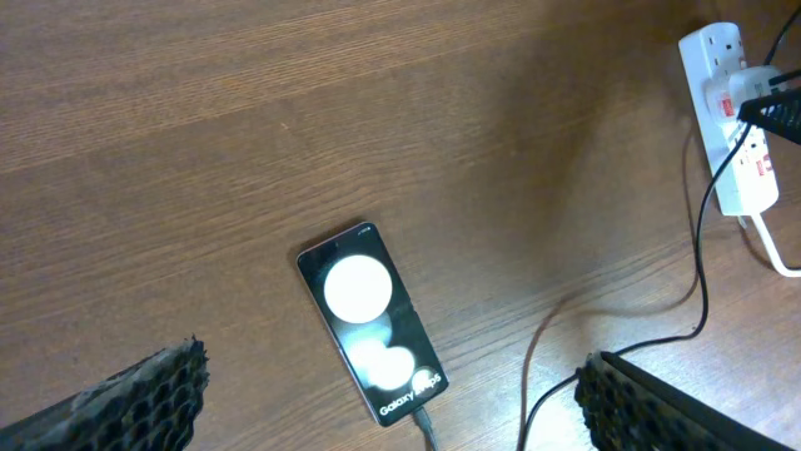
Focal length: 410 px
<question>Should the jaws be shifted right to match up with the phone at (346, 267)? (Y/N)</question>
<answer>N</answer>
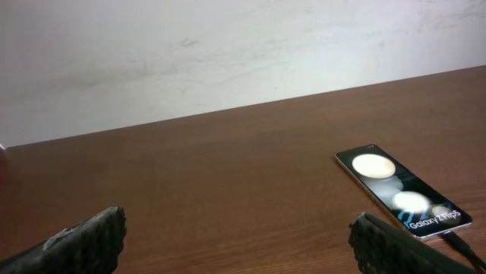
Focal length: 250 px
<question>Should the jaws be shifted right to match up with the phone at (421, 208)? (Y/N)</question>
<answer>Y</answer>
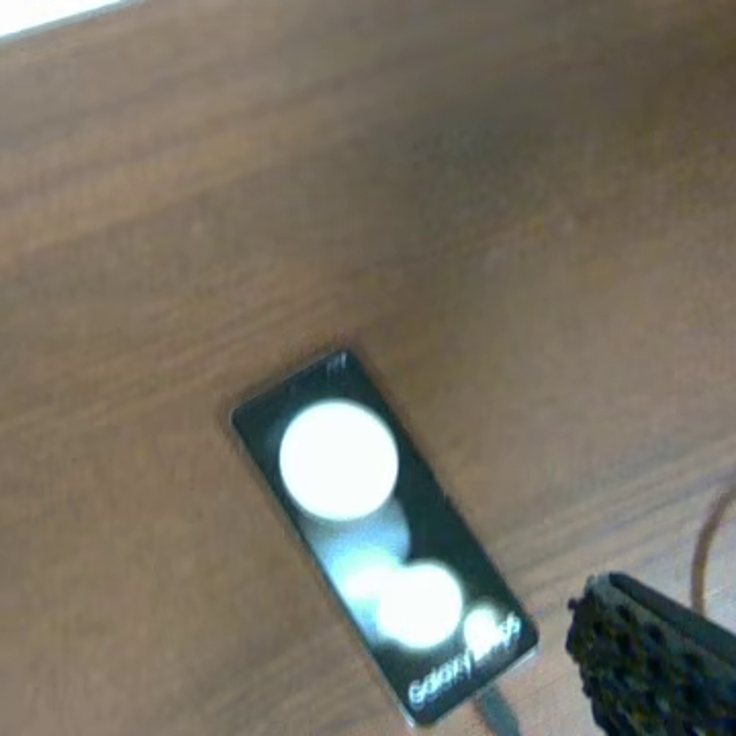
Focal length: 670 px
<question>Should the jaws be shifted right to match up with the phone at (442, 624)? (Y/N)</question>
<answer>Y</answer>
